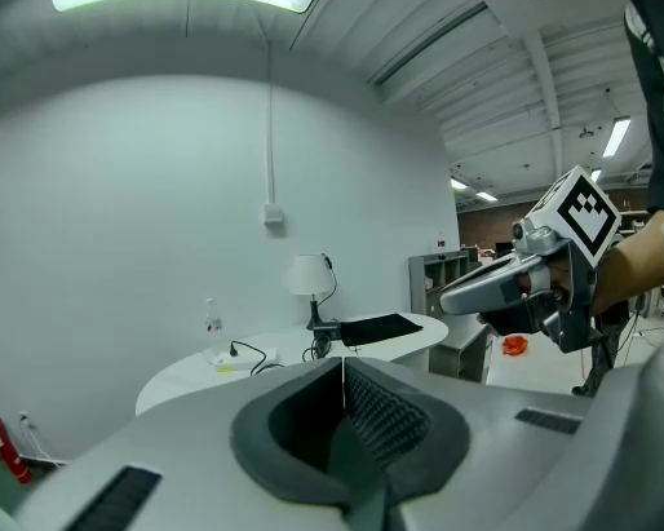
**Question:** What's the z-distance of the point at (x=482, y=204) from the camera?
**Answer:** About 169.7 inches.

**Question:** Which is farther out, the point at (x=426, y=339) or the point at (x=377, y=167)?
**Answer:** The point at (x=377, y=167).

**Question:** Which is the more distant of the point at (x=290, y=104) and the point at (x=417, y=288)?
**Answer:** The point at (x=417, y=288).

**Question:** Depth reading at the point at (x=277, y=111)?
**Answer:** About 36.6 inches.

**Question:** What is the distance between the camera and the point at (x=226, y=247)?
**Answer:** About 33.2 inches.

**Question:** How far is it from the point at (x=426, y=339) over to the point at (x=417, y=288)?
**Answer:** About 31.3 inches.

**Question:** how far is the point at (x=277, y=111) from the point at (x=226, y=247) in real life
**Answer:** About 32.2 inches.

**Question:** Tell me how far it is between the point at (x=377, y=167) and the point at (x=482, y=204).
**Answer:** About 192.4 inches.

